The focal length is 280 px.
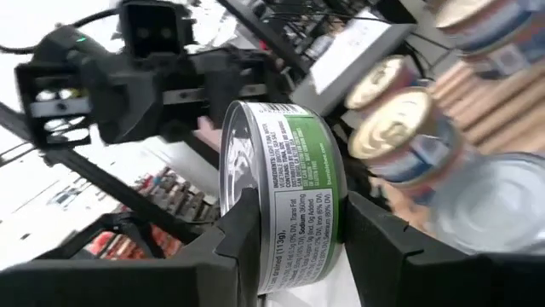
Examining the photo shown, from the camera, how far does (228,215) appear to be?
82 mm

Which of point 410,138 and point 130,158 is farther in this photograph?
point 130,158

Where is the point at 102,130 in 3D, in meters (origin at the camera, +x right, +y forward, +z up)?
(-0.116, 0.181, 0.017)

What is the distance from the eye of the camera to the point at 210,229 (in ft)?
0.24

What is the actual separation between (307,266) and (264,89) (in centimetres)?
17.1

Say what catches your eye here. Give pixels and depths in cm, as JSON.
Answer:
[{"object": "green-labelled can", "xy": [285, 212], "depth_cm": 9.3}]

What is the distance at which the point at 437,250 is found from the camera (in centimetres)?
6.2

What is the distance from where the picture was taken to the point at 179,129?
208mm

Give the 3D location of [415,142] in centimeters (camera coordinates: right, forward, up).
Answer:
(11.5, 22.6, 1.0)

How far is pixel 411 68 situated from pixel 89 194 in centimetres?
376.0

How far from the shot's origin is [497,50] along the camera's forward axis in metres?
0.28

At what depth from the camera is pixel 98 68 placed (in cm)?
17.1

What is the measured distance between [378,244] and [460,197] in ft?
0.56

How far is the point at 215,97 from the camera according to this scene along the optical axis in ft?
0.69

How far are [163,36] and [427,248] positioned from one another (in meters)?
0.23

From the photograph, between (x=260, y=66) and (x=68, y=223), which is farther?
(x=68, y=223)

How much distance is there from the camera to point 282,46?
76.9 cm

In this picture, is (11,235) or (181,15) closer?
(181,15)
